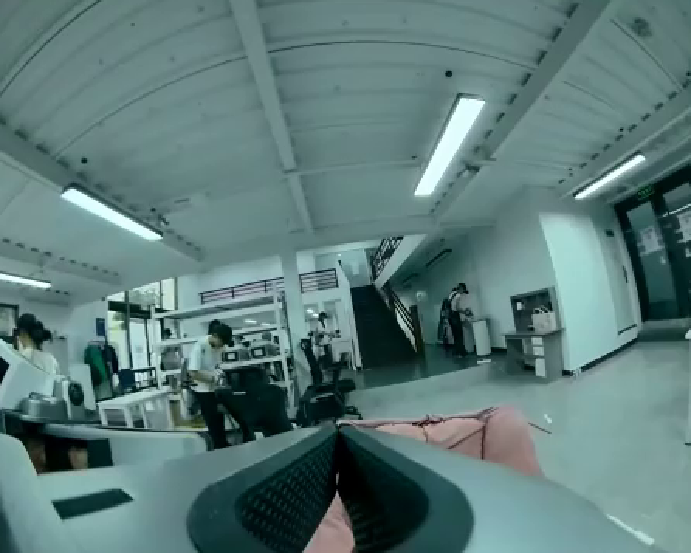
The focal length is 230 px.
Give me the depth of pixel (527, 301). 312.0 centimetres
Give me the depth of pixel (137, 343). 409.8 centimetres
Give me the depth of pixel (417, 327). 462.7 centimetres
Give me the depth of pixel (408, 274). 504.2 centimetres
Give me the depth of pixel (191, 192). 215.6 centimetres
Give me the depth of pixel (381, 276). 478.7 centimetres
